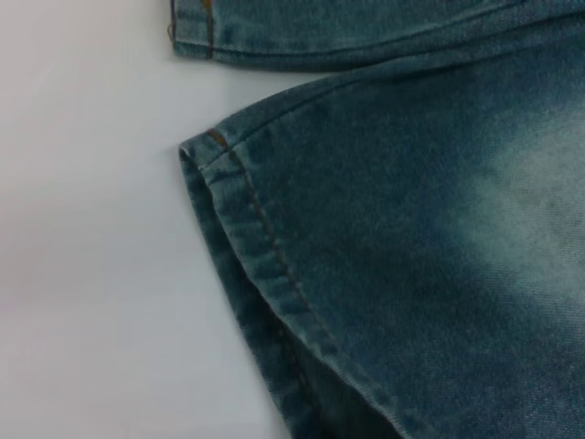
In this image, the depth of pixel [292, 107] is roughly 24 centimeters.
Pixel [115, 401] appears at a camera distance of 23 centimeters.
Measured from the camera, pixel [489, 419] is 23 centimeters away.
